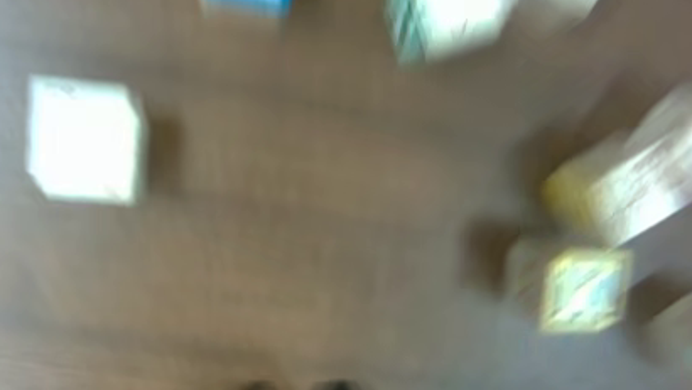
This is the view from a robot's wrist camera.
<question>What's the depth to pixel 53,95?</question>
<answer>162 millimeters, roughly.</answer>
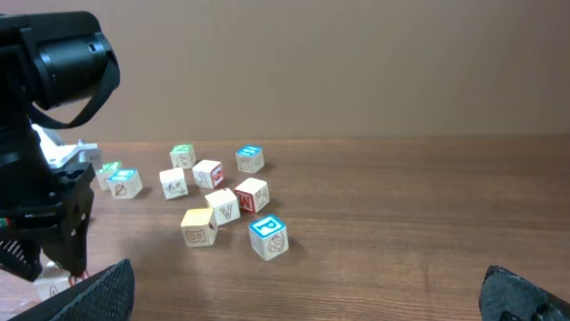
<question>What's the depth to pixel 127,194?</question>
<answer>513 millimeters, roughly.</answer>
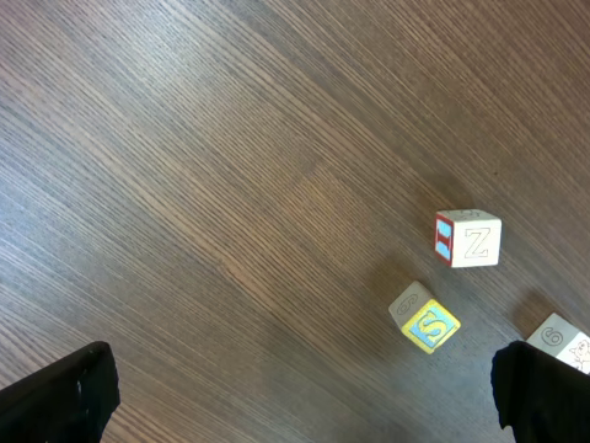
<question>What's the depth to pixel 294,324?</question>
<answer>280 millimeters, roughly.</answer>
